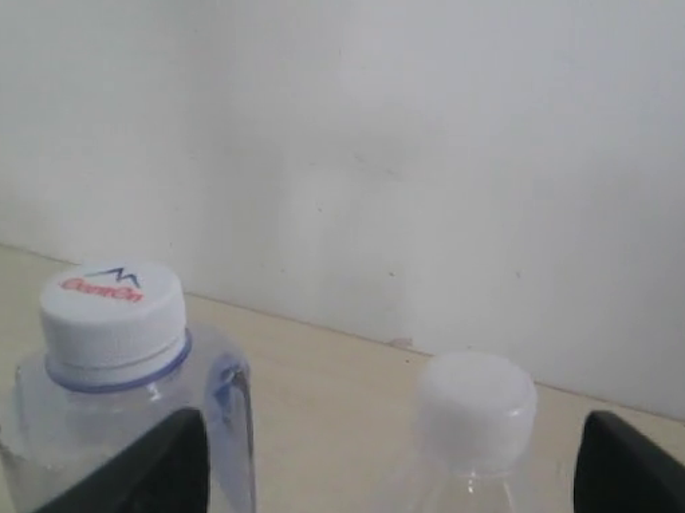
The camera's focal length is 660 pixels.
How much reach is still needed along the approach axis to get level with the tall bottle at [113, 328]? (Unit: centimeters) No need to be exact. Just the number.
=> 3
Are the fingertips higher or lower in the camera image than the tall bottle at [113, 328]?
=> lower
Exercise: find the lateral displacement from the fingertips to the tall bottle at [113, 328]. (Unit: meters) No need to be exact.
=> left 0.06
